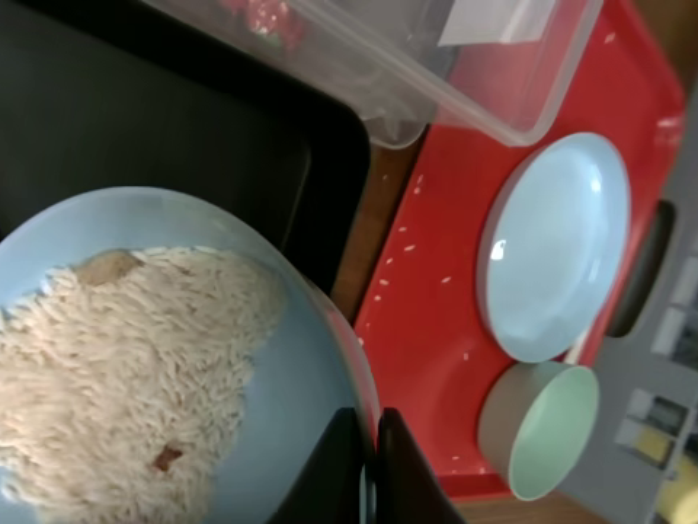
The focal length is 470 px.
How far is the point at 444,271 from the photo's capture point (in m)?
0.323

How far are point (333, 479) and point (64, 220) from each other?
0.109 meters

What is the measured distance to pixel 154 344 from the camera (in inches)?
5.59

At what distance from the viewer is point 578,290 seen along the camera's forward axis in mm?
409

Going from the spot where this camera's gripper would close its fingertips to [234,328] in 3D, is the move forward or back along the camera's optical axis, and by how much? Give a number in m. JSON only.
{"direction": "forward", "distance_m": 0.046}

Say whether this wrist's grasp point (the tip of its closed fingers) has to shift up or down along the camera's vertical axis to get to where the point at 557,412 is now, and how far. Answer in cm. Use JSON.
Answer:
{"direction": "down", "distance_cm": 10.0}

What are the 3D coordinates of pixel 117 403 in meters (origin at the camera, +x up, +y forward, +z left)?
(-0.041, 0.138, 0.067)

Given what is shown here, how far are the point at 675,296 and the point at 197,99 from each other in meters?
0.451

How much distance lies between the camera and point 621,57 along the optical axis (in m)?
0.378

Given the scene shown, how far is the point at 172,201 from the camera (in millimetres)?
132

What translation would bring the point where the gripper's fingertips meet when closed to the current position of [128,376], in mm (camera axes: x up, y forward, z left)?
(1, 45, 68)

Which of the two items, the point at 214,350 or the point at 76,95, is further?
the point at 76,95

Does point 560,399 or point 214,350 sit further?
point 560,399

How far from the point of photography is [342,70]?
0.235 m

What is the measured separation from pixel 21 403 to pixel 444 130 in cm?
25.0

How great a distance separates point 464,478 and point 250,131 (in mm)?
329

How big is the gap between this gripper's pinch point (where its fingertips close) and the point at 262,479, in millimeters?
52

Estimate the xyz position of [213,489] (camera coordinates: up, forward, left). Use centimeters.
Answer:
(-6.4, 13.4, 3.8)

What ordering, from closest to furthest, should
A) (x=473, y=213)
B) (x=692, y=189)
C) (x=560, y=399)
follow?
(x=473, y=213) → (x=560, y=399) → (x=692, y=189)

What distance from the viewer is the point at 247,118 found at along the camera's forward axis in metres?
0.226

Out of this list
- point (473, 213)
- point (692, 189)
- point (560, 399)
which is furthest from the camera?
point (692, 189)

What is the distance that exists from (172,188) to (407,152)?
0.137 metres

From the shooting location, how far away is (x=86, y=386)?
0.455 ft

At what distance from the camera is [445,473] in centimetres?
38.1

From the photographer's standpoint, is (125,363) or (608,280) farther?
(608,280)

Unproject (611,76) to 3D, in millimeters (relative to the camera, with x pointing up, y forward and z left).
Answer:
(152, 375, -216)

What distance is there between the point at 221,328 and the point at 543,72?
15.8 cm
